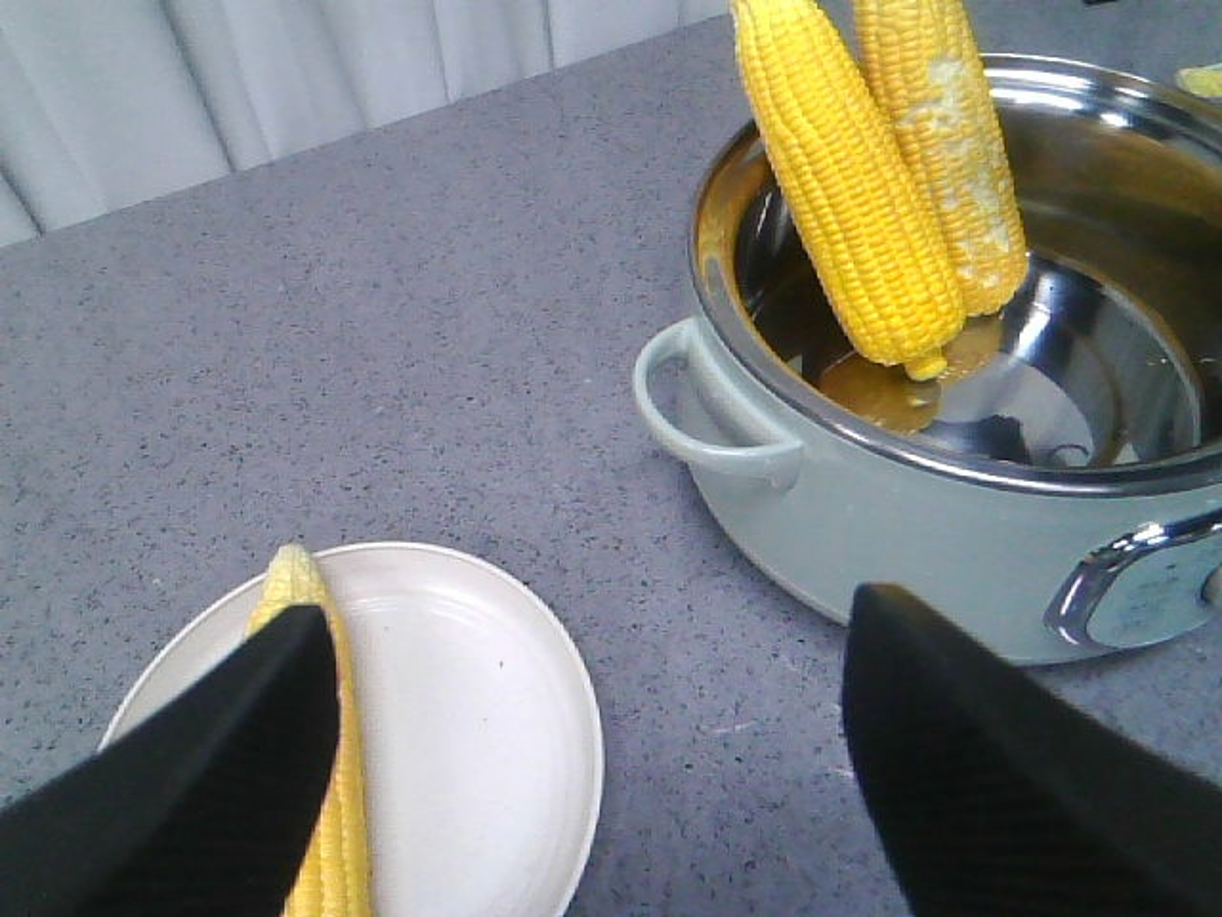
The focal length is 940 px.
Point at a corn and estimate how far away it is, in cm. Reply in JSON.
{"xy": [923, 65], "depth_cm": 37.7}
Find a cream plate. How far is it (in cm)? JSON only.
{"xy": [472, 679], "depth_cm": 39.4}
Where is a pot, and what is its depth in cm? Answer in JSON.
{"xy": [1037, 488], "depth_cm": 28.6}
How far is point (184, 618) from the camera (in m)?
0.43
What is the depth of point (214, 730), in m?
0.09
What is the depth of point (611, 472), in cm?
46.8
